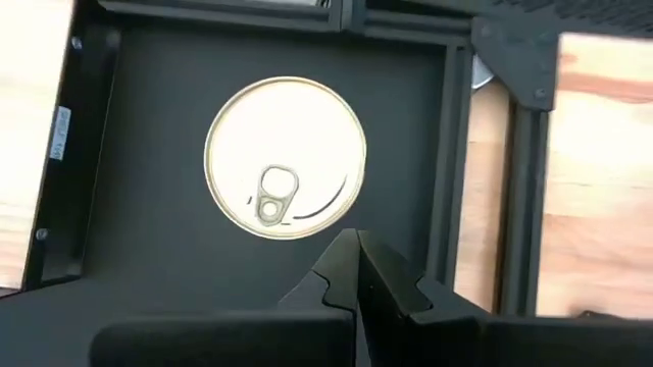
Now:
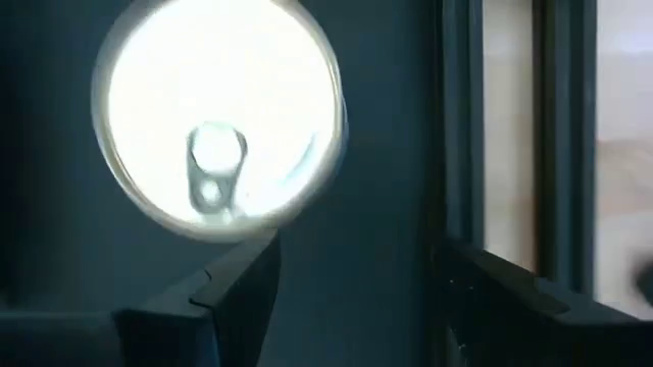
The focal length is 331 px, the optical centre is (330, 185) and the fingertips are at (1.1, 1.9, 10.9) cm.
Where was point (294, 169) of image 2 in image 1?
[327, 205]
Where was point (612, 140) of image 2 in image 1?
[556, 214]
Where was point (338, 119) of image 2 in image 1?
[360, 175]
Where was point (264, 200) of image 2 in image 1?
[305, 222]
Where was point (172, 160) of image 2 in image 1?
[248, 186]
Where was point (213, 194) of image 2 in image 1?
[272, 213]
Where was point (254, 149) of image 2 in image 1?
[303, 187]
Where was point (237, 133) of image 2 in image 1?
[294, 175]
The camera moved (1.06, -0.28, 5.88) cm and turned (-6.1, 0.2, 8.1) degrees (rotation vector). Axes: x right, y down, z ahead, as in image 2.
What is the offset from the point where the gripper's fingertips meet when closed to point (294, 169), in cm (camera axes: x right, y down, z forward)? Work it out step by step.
Match in image 1: (327, 205)
Lens distortion: small
Corrected for the turn = (327, 205) rotated by (6.1, -0.2, -8.1) degrees = (326, 170)
Shift in x = 326 − 294 = 32 px
Pixels from centre = 326 − 330 = -4 px
Depth = (focal length × move right − pixels from centre × move ahead) ÷ shift = (331 × 1.06 − (-4) × 5.88) ÷ 32 = (350.86 − (-23.52)) ÷ 32 = 374.38 ÷ 32 = 11.7 cm
Right of the camera = (x − centre x) × depth ÷ focal length = (294 − 330) × 11.7 ÷ 331 = -1.3 cm
Down from the camera = (y − centre y) × depth ÷ focal length = (169 − 185) × 11.7 ÷ 331 = -0.6 cm
From the fingertips = (right, down, depth) − fingertips = (-1.3, -0.6, 11.7) − (1.1, 1.9, 10.9) = (-2.4, -2.5, 0.8) cm
If I closed now, would that point be between the fingertips? no
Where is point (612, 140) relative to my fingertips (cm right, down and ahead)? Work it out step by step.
Match in image 1: (556, 214)
Lens distortion: small
Corrected for the turn = (556, 214) rotated by (6.1, -0.2, -8.1) degrees = (554, 147)
Shift in x = 554 − 612 = -58 px
Pixels from centre = 554 − 330 = 224 px
Depth = (focal length × move right − pixels from centre × move ahead) ÷ shift = (331 × 1.06 − 224 × 5.88) ÷ (-58) = (350.86 − 1317.12) ÷ (-58) = -966.26 ÷ (-58) = 16.7 cm
Right of the camera ≈ 14.4 cm
Down from the camera ≈ -2.3 cm
From the fingertips = (right, down, depth) − fingertips = (14.4, -2.3, 16.7) − (1.1, 1.9, 10.9) = (13.3, -4.2, 5.8) cm
If I closed now, would that point be between the fingertips? no
